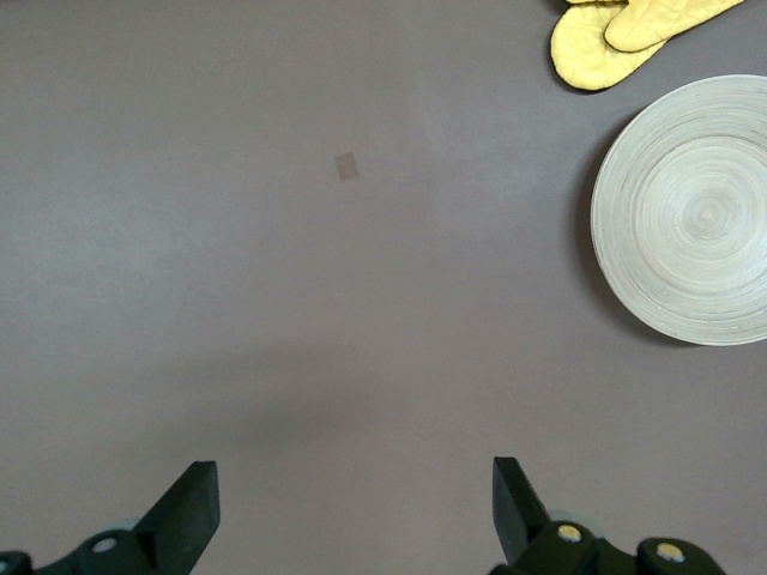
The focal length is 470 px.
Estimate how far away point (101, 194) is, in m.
0.578
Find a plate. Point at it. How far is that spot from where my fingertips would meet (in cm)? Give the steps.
Where the fingertips would meet: pixel (358, 468), depth ~ 16.4 cm
Plate: pixel (688, 211), depth ~ 53.9 cm
Ahead = object depth - fingertip depth = 53.9 - 16.4 = 37.5 cm
Right of the fingertips ~ 36.3 cm
Down from the fingertips ~ -15.7 cm
Total distance = sqrt(ahead**2 + right**2 + down**2) = sqrt(37.5**2 + 36.3**2 + (-15.7)**2) = 54.5 cm
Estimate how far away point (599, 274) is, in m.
0.564
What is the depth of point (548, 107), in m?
0.546
